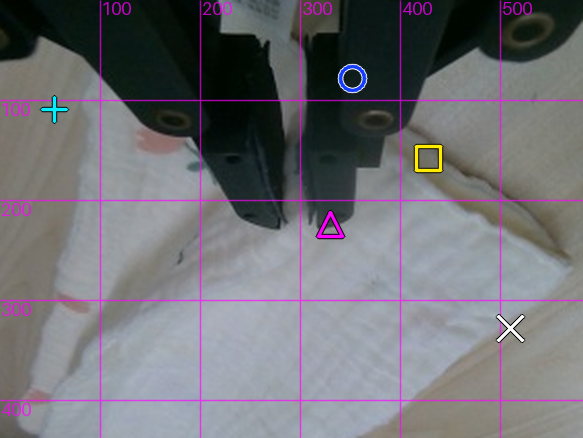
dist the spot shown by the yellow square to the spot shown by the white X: 8.0 cm
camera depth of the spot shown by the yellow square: 11.0 cm
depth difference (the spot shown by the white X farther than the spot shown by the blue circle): 8.9 cm
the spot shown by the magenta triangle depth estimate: 10.1 cm
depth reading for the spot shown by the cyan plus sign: 15.3 cm
